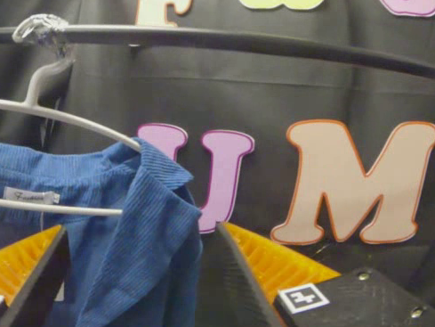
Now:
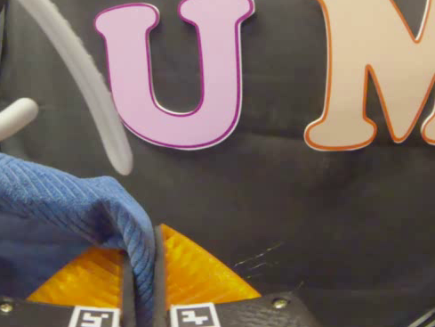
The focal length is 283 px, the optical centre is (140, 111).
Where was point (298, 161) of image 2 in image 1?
hidden
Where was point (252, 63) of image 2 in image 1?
[244, 183]
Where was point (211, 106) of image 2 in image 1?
[211, 209]
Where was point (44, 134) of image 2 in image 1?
hidden
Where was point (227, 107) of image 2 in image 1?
[222, 211]
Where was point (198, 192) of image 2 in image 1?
hidden
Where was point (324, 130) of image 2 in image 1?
[285, 231]
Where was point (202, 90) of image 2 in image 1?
[207, 197]
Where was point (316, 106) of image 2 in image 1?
[282, 216]
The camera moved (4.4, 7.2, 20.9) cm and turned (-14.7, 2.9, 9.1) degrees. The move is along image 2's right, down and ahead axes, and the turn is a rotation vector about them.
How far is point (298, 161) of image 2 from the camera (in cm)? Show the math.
Match in image 1: hidden, so can't triangulate
Estimated depth ≈ 38.8 cm
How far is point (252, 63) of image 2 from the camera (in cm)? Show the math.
Match in image 1: (244, 183)
Lens distortion: too large to triangulate
Estimated depth ≈ 40.0 cm
